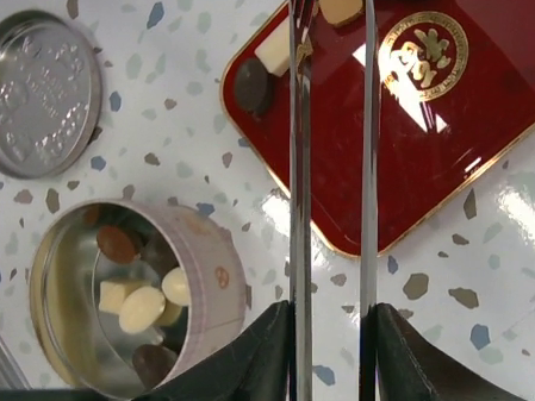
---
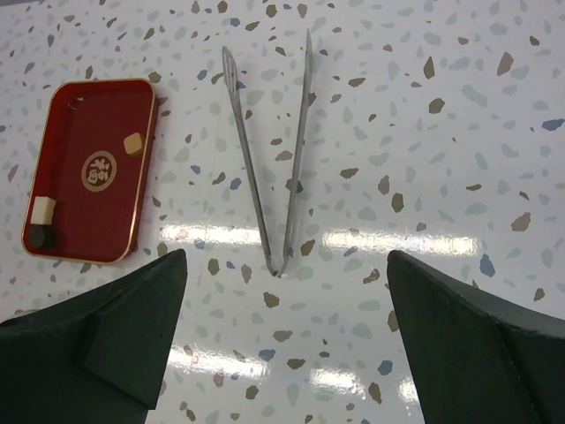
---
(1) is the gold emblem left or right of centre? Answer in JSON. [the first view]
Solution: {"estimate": "right"}
